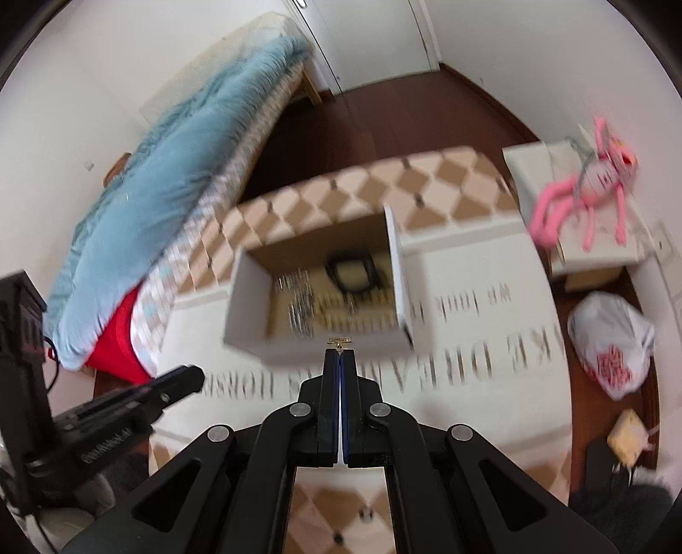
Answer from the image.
Would you say pixel 385,424 lies more than 100 millimeters from where the camera is?
A. No B. Yes
A
Nearer to camera: pixel 498,173, or pixel 300,99?
A. pixel 498,173 B. pixel 300,99
A
Checking: how far is pixel 478,419 from my camera right now?
A. 187 millimeters B. 95 millimeters C. 369 millimeters D. 48 millimeters
A
